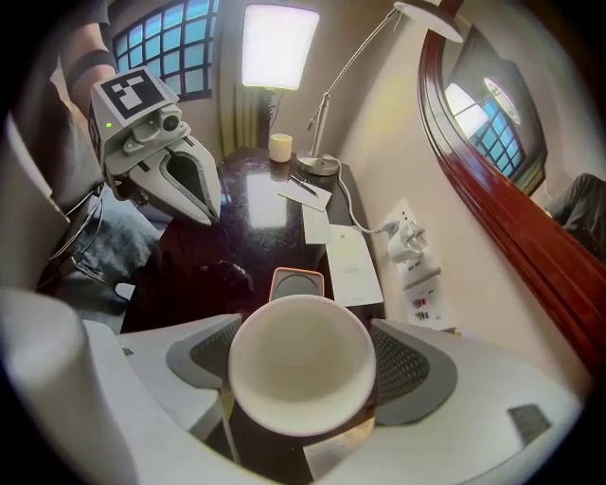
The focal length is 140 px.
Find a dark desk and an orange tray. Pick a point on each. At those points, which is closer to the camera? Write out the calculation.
Dark desk: at (218, 238), depth ~ 29.5 cm
Orange tray: at (297, 282), depth ~ 25.8 cm
Compare the depths: 25.8 < 29.5
Closer: orange tray
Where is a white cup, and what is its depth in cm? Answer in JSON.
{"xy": [301, 362], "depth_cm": 9.0}
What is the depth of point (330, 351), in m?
0.091
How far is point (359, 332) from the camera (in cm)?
8.7
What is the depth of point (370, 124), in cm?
47.5
